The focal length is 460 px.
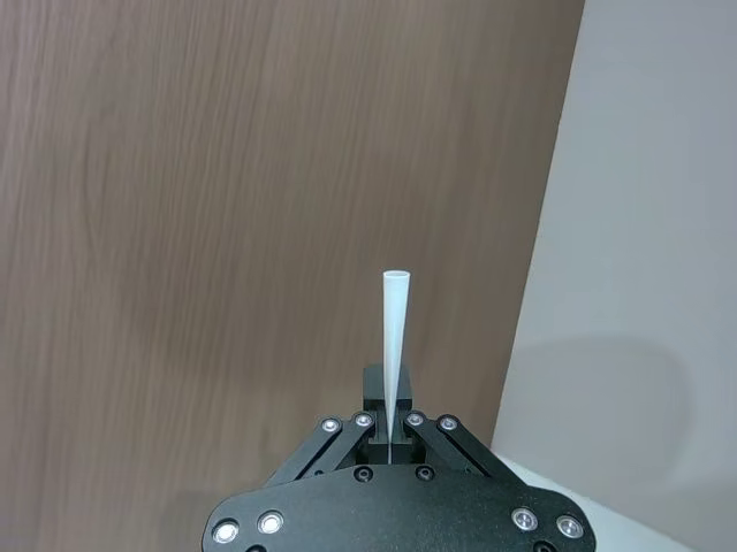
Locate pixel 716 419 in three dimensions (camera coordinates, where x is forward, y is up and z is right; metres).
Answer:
(0.603, -0.185, 0.467)

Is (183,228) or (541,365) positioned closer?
(183,228)

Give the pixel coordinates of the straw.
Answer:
[395,345]

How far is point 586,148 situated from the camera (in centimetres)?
71.4

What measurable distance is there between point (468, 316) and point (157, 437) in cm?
42.7

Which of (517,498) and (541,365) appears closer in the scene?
(517,498)

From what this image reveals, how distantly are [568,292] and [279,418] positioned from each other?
0.525 m

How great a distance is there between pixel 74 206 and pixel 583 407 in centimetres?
71.3

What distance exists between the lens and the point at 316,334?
1.333 ft

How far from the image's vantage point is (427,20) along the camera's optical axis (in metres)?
0.452

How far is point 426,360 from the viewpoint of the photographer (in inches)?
22.12

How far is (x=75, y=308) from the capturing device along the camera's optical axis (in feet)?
0.841

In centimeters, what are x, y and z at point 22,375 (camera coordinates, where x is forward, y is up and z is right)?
(24.2, -5.1, -18.7)

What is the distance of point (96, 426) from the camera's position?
27.6cm

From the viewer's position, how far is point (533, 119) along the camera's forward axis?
667mm

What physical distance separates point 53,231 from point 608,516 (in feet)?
2.494

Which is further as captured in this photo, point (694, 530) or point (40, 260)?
point (694, 530)

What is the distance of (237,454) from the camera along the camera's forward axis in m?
0.362
